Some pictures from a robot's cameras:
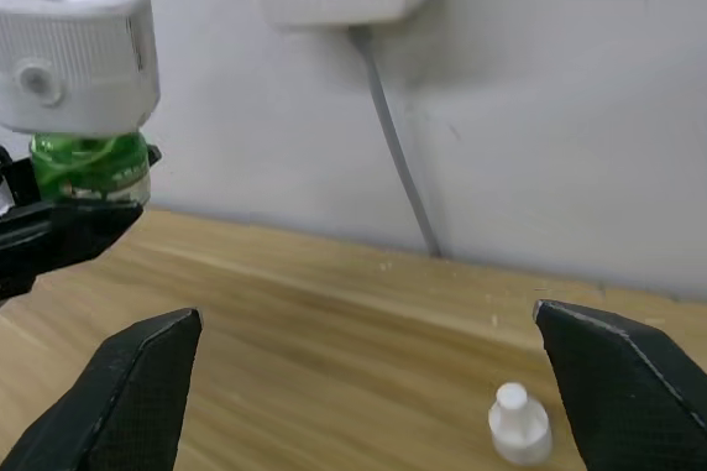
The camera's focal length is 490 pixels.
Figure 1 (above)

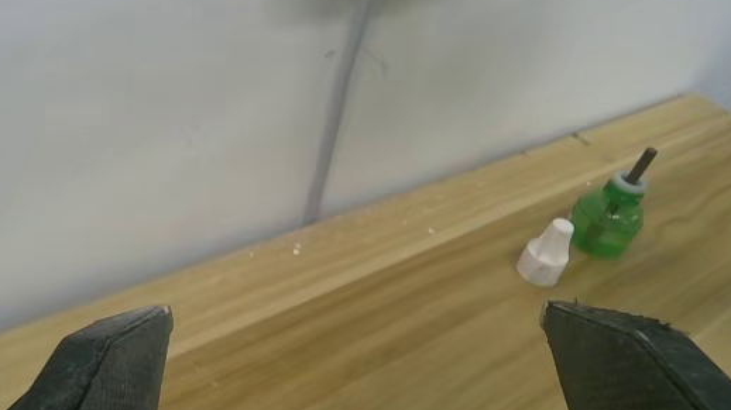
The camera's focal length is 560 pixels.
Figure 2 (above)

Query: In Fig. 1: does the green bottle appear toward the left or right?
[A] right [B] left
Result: [B]
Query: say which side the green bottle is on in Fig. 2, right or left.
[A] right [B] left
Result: [A]
